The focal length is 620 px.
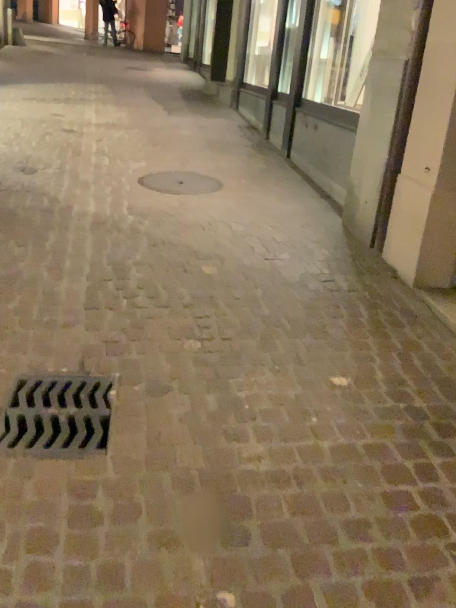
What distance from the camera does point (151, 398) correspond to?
7.67ft

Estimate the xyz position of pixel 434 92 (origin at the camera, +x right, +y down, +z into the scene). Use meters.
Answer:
(1.11, -1.14, 3.33)

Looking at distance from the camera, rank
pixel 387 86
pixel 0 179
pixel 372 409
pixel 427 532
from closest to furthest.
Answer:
pixel 427 532 < pixel 372 409 < pixel 387 86 < pixel 0 179

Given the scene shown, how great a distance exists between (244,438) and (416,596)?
733 millimetres

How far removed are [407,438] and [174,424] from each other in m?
0.81

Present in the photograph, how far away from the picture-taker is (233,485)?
1918mm

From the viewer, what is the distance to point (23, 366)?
2.46 m

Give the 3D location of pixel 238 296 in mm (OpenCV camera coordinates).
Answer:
(55, -40, 3183)

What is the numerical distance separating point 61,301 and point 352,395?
4.72ft

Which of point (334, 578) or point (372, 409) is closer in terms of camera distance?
point (334, 578)

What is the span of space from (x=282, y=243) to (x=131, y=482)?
7.63ft

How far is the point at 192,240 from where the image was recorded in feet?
12.7

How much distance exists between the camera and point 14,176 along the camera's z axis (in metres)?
4.76

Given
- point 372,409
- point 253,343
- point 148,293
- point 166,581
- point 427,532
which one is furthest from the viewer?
point 148,293

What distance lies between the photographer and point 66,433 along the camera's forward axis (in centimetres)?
211

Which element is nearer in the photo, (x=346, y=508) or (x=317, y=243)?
(x=346, y=508)

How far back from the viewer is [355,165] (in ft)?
13.9

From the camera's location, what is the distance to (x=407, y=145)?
359cm

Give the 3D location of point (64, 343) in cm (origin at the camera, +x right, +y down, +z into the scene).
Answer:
(-70, 17, 266)

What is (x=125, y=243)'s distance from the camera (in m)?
3.72

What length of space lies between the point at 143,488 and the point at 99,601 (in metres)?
0.41

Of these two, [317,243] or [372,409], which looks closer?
[372,409]

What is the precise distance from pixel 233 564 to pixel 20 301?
5.76 feet
